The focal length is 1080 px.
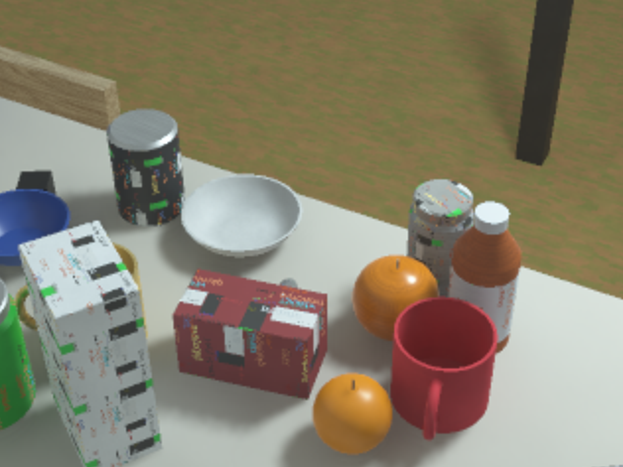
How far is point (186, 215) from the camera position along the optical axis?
1.150m

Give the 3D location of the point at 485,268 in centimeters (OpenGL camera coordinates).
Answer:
(15.5, -3.2, -96.1)

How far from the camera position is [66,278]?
2.741ft

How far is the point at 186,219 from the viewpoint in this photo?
114.5 cm

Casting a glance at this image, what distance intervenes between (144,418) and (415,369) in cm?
23.2

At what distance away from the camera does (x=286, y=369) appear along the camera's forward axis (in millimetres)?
972

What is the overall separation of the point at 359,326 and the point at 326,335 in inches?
2.15

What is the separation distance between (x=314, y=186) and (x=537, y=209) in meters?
0.529

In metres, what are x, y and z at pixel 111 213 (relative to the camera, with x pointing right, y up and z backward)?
(-0.221, 0.022, -1.198)

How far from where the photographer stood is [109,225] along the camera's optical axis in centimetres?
118.2

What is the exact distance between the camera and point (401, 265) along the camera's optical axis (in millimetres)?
1015

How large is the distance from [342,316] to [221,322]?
0.516 feet

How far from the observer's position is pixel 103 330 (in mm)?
833

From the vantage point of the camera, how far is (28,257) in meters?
0.855
